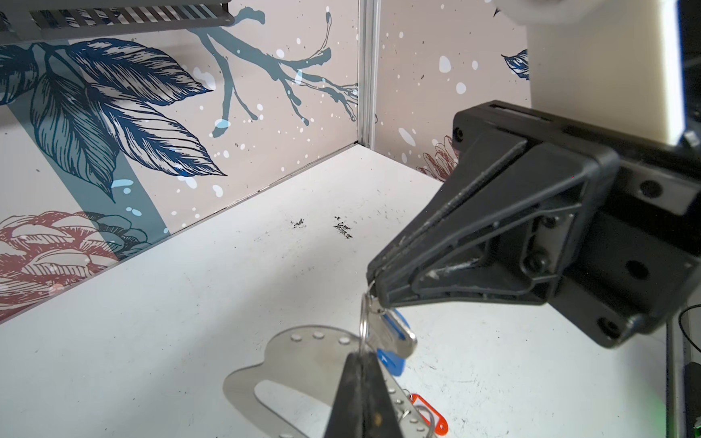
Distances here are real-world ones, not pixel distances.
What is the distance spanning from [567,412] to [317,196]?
1.706 ft

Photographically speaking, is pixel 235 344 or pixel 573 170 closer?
pixel 573 170

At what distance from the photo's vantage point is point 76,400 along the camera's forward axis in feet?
1.093

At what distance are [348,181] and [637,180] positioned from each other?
0.598 metres

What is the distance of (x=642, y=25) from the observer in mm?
68

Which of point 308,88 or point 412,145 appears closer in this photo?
point 308,88

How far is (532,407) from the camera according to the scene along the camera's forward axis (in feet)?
1.052

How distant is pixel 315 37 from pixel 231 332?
586mm

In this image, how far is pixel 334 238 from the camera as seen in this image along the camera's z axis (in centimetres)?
52.5

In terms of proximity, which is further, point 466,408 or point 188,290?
point 188,290

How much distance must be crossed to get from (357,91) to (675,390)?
0.794 metres

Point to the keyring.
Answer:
(395, 335)

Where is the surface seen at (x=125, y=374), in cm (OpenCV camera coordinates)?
(-27.8, 18.0, 35.3)

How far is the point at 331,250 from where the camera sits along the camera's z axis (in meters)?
0.502

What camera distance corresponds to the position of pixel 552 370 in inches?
13.75

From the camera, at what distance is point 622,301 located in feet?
0.325

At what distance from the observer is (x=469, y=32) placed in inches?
20.76

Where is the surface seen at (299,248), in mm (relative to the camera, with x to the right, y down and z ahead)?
(-93, 50, 507)
